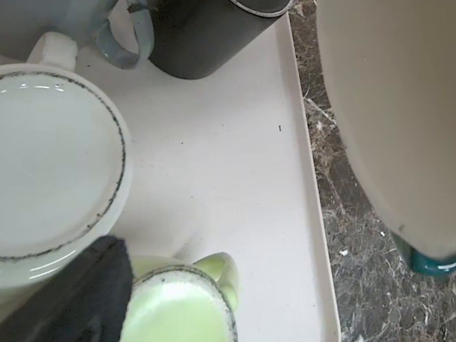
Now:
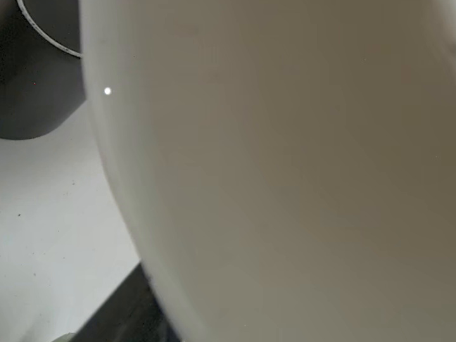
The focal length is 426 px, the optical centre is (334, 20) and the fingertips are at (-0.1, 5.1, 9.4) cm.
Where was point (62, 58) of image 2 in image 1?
[229, 10]
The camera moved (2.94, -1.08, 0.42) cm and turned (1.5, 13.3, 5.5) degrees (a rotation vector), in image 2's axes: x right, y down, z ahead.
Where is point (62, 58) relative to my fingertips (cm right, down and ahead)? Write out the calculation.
Match in image 1: (229, 10)
Lens distortion: small
With the camera's turn undone = (229, 10) rotated by (-1.5, -13.3, -5.5) degrees = (116, 37)
Shift in x = 116 − 62 = 54 px
Pixels from centre = 116 − 334 = -218 px
Depth = (focal length × move right − pixels from centre × move ahead) / shift = (426 × 2.94 − (-218) × 0.42) / 54 = (1252.44 − (-91.56)) / 54 = 1344 / 54 = 24.9 cm
Right of the camera = (x − centre x) × depth / focal length = (62 − 334) × 24.9 / 426 = -15.9 cm
Down from the camera = (y − centre y) × depth / focal length = (58 − 20) × 24.9 / 426 = 2.2 cm
From the fingertips = (right, down, depth) − fingertips = (-15.9, 2.2, 24.9) − (-0.1, 5.1, 9.4) = (-15.8, -2.9, 15.5) cm
Between the fingers? no
